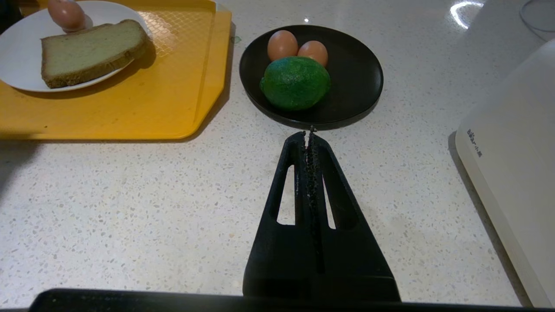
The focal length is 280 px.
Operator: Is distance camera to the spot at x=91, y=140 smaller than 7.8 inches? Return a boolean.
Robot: false
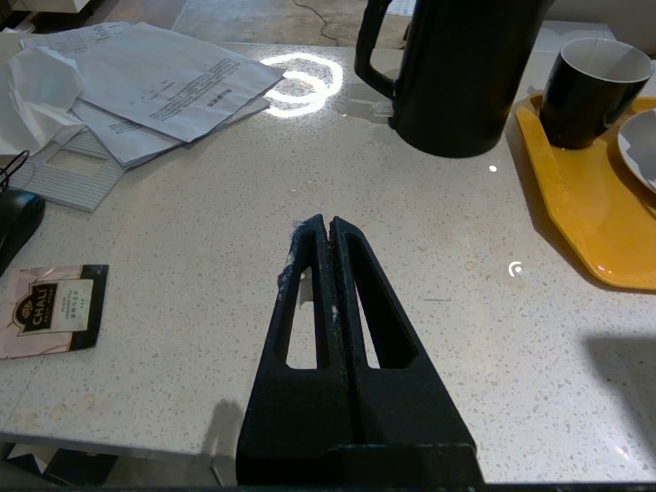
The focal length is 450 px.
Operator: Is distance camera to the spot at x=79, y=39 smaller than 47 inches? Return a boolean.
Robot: true
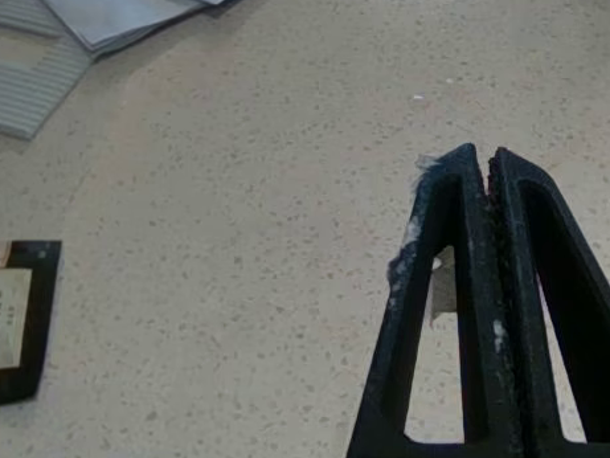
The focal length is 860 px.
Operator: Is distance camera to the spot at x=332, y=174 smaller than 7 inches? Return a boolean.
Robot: false
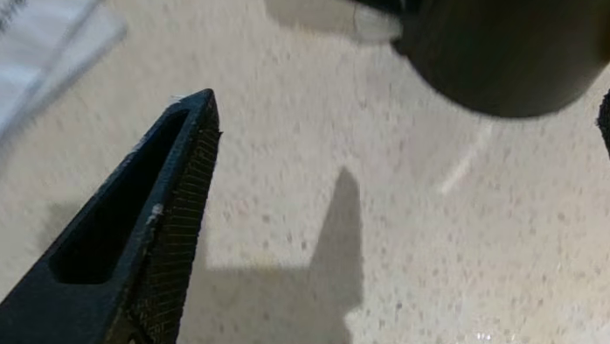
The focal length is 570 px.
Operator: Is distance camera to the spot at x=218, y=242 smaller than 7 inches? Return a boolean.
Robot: false
